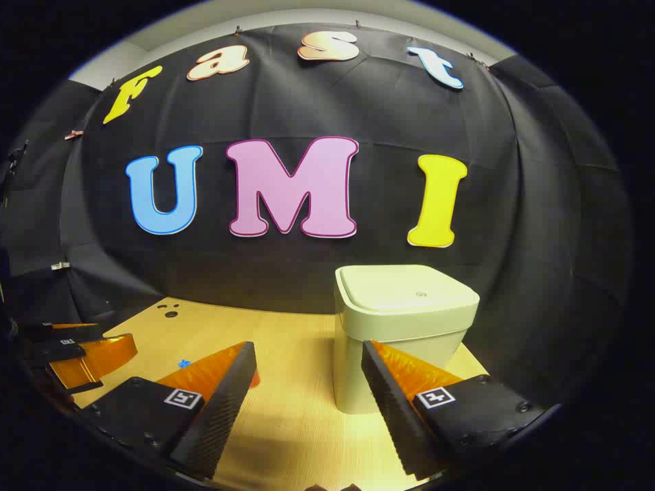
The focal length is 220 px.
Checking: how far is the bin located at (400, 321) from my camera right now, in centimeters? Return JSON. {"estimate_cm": 23.7}
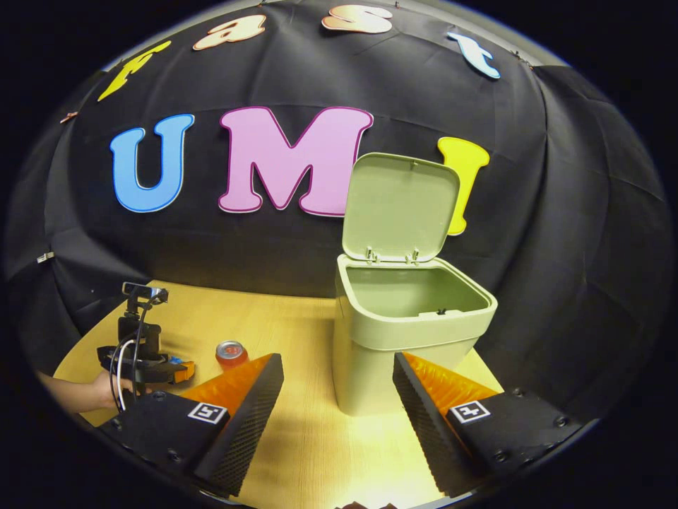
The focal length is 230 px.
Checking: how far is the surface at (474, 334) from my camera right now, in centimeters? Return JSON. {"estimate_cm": 24.2}
